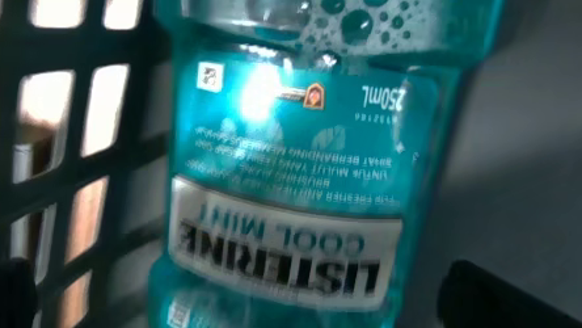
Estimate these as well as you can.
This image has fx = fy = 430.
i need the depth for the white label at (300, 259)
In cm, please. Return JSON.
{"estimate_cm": 10.2}
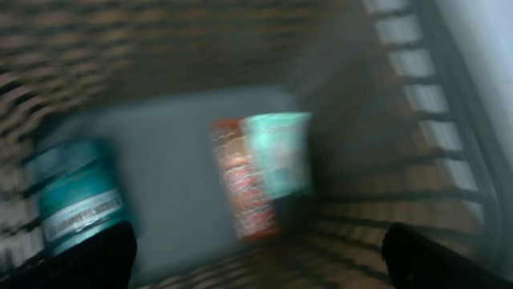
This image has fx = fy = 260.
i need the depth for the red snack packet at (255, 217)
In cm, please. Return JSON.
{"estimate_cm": 35.4}
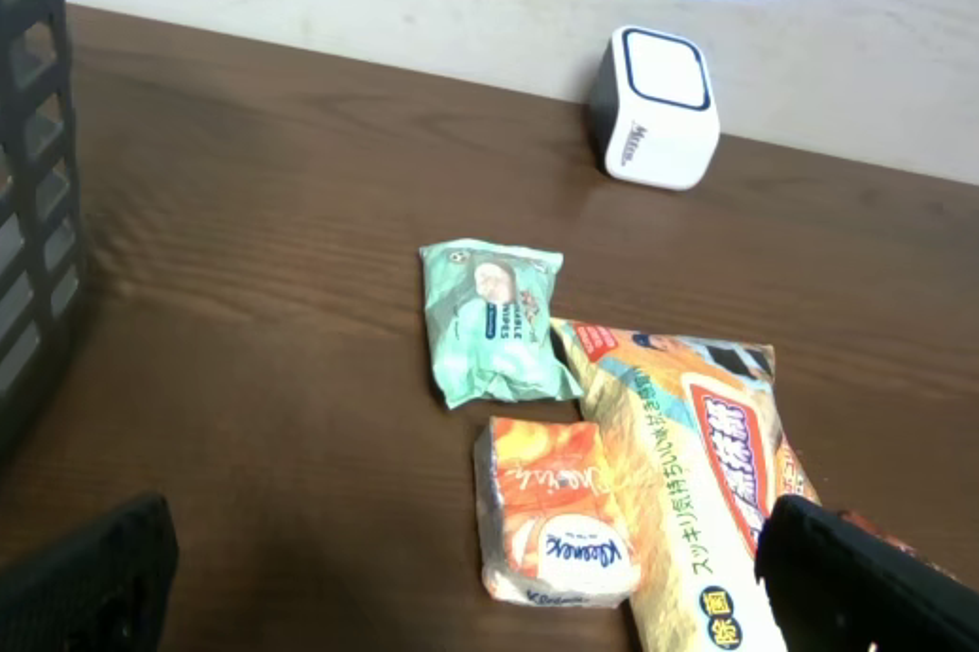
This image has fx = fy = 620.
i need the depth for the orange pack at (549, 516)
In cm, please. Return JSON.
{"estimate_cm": 23.4}
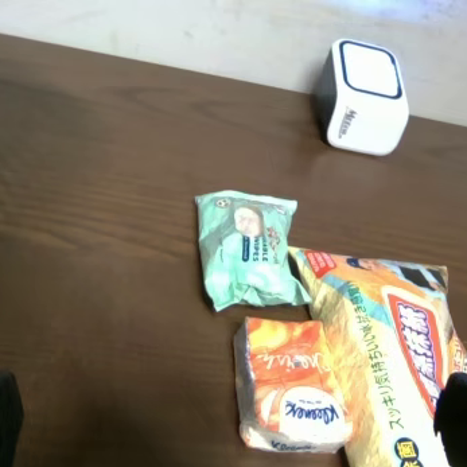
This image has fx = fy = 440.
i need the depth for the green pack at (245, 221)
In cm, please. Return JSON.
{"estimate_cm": 31.8}
